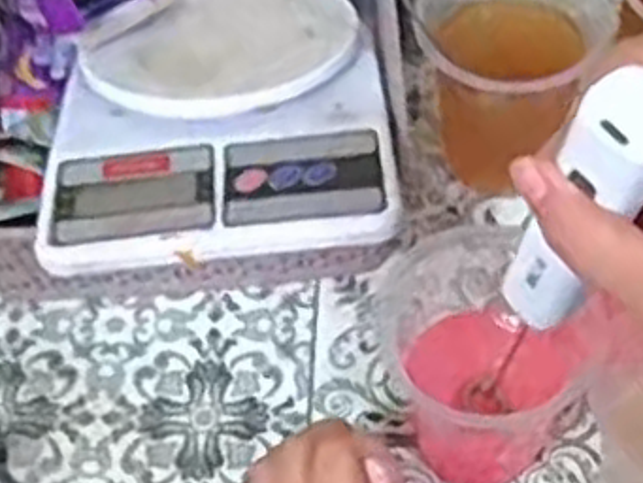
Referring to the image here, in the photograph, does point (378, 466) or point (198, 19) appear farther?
point (198, 19)

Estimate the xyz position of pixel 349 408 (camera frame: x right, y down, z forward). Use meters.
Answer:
(0.013, 0.079, 0.550)

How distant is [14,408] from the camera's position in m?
0.566

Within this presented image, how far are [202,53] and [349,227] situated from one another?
13.5cm

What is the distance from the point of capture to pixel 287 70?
552 millimetres

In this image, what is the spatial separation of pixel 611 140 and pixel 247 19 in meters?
0.307

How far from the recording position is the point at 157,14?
59.4 centimetres

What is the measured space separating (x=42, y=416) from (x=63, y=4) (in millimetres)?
199

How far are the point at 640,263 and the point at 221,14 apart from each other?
1.052 ft

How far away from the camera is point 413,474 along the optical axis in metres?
0.530

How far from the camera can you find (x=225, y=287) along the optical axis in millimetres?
593

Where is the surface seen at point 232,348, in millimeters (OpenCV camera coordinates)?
(-43, 52, 576)

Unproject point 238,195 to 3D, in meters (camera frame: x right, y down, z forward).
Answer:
(-0.035, -0.020, 0.503)

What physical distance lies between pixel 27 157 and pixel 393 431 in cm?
21.3

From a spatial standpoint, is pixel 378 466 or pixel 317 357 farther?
pixel 317 357

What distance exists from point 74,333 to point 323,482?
19.1 cm

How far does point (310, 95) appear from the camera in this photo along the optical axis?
0.545 meters

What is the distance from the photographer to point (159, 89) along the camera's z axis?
553 mm

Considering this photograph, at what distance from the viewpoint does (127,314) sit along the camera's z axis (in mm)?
590

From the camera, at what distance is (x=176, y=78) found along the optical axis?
1.829 feet
